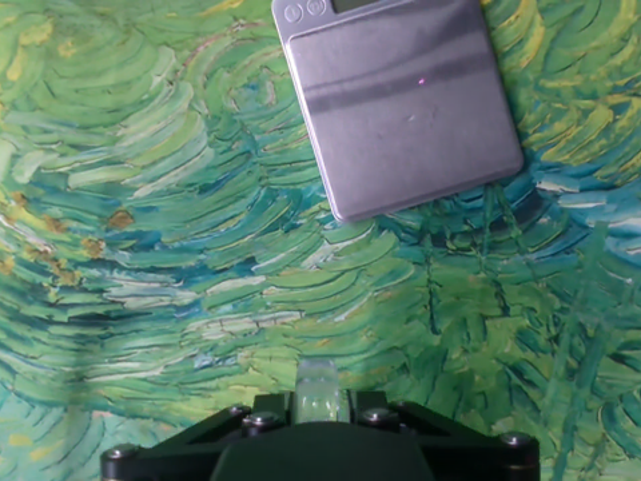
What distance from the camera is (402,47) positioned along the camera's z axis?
0.31 metres

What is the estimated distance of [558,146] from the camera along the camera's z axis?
32.5 cm

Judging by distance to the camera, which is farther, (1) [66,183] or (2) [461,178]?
(1) [66,183]

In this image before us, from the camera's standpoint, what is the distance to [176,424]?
1.113ft

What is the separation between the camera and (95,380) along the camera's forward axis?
0.34 m

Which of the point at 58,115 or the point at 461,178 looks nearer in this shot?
the point at 461,178

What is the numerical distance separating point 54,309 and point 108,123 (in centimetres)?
10.7

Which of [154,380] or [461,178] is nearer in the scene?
[461,178]

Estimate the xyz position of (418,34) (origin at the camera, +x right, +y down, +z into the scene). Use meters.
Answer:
(0.051, -0.107, 0.313)

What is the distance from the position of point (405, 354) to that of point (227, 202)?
5.08 inches

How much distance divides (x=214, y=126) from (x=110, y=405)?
0.17 meters

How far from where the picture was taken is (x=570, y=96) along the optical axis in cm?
32.4

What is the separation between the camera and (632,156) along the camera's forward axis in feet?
1.06

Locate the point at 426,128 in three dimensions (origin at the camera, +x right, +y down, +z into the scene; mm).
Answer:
(55, -58, 314)

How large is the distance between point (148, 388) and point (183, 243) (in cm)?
8.3

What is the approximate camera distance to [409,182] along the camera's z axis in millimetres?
316

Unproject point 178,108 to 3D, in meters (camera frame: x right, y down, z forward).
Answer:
(-0.078, -0.072, 0.333)

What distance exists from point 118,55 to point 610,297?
0.982ft

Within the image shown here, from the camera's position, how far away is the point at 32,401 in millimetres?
340

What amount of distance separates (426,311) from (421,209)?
57 millimetres

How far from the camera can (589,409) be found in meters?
0.33
